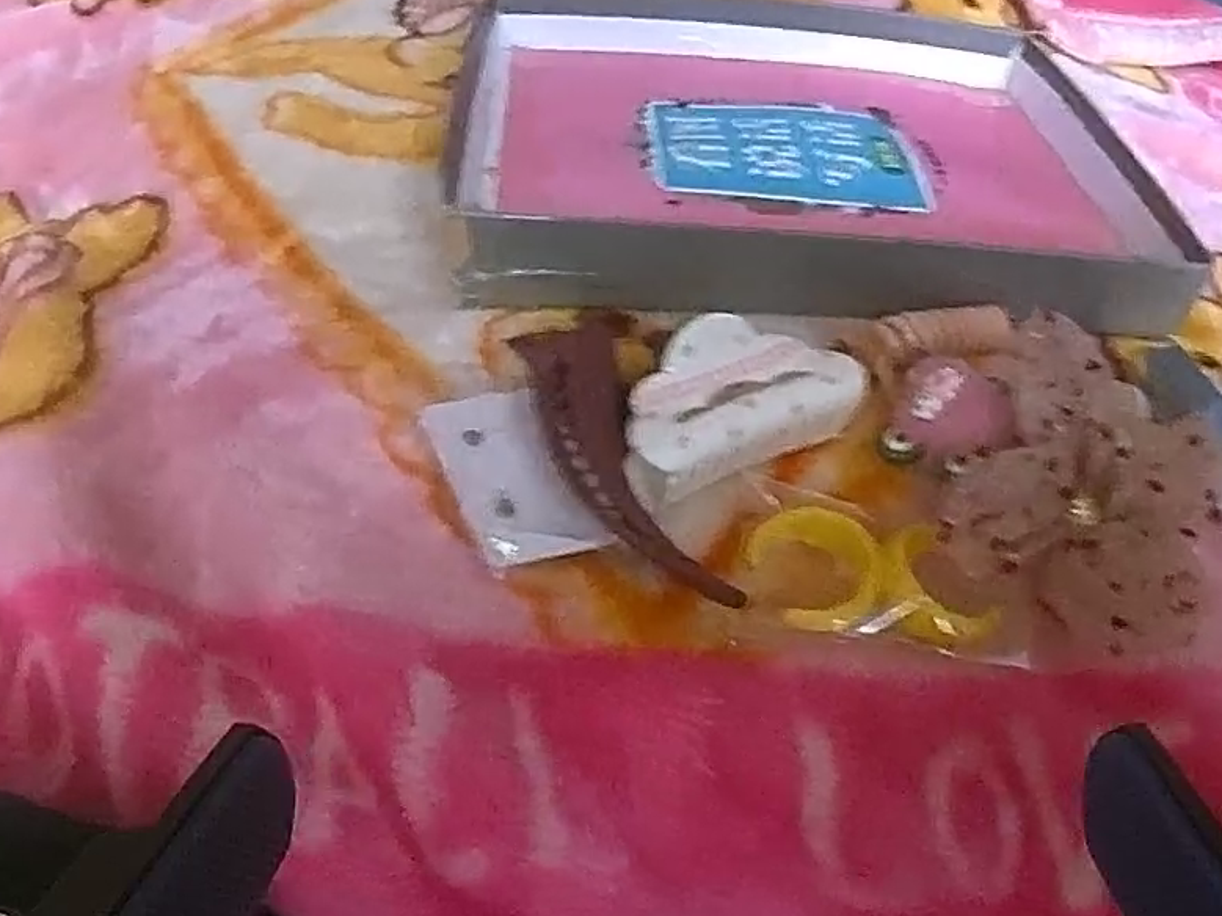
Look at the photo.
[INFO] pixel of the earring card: [512, 496]
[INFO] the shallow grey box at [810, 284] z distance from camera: 13.3 inches
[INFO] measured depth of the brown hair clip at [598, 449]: 10.3 inches
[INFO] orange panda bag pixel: not in frame
